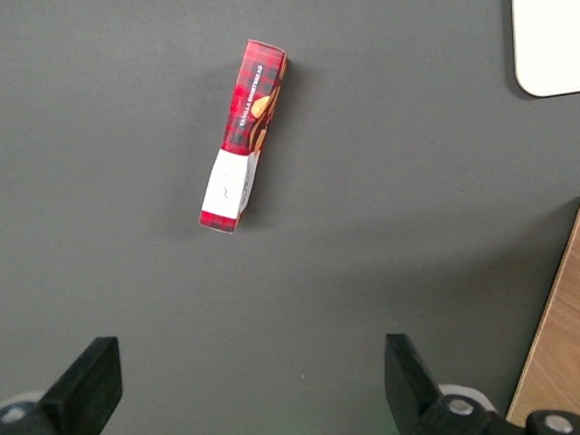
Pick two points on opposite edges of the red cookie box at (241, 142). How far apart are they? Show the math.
Actual span ~ 20.8 cm
Endpoints: (217, 230), (268, 46)
Apparent span = sqrt((268 - 217)**2 + (230 - 46)**2) = 191 px
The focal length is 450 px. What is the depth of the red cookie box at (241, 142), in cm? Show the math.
Distance = focal length * actual span / apparent span = 450 * 20.8 / 191 = 49.0 cm
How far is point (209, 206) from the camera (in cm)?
50.9
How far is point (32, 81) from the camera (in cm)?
58.6
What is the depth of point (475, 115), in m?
0.58
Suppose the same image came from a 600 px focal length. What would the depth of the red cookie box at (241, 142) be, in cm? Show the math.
Distance = focal length * actual span / apparent span = 600 * 20.8 / 191 = 65.3 cm
